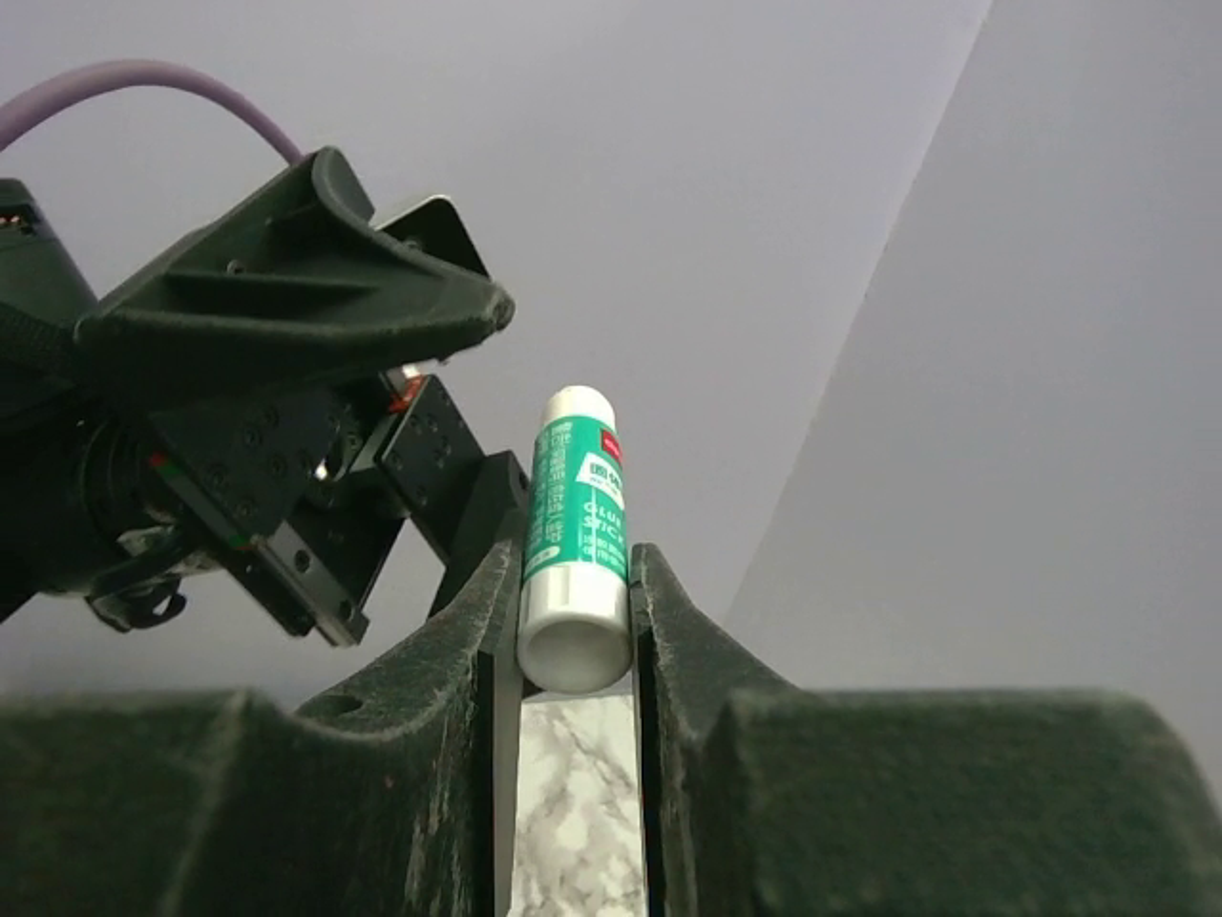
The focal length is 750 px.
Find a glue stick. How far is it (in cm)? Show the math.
Position in the image: (575, 639)
Edges: (527, 539), (625, 539)
Span in the image = 625 − 527 = 98 px
Physical span ≈ 1.7 cm
Depth = focal length × physical span / span in the image = 750 × 1.7 / 98 = 13.0 cm
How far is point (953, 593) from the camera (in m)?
0.705
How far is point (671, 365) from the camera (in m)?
0.755
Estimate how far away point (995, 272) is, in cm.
68.7
